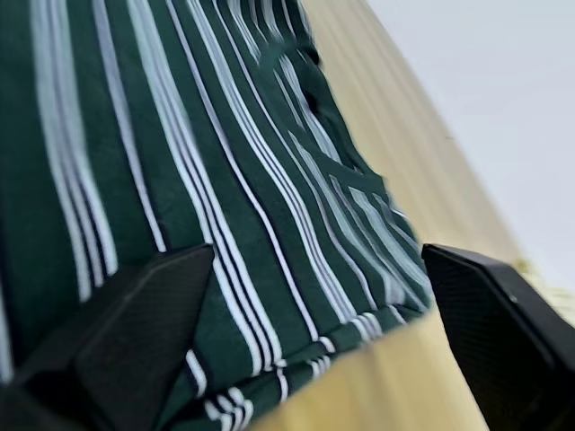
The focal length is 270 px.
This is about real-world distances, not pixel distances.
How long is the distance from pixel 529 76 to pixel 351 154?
0.51m

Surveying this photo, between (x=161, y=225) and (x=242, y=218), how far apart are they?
0.128ft

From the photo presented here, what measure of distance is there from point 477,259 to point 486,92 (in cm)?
67.7

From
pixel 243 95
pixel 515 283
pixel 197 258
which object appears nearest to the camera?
pixel 515 283

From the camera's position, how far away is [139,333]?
0.06 m

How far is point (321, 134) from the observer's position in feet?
0.82

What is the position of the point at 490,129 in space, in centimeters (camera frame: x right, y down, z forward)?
(40.9, -20.9, 56.8)

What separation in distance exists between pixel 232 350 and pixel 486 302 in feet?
0.27

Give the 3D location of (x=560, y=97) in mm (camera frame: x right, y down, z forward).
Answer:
(488, -244, 489)

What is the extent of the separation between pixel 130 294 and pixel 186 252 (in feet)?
0.08

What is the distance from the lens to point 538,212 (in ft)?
1.71

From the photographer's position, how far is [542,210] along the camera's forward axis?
518 mm

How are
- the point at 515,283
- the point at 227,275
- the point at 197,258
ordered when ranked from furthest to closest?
the point at 227,275
the point at 197,258
the point at 515,283

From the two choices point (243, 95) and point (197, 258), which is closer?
point (197, 258)

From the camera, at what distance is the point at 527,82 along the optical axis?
1.698 ft

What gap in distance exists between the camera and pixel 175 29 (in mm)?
167

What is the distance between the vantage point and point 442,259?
83mm

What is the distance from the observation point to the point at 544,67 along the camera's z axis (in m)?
0.50

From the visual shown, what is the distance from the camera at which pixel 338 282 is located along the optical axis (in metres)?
0.16

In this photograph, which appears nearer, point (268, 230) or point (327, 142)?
point (268, 230)

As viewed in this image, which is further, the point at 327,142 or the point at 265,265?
the point at 327,142

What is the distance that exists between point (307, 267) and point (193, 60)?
14.3 centimetres

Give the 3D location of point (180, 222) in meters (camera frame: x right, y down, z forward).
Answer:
(-0.047, -0.003, 0.112)
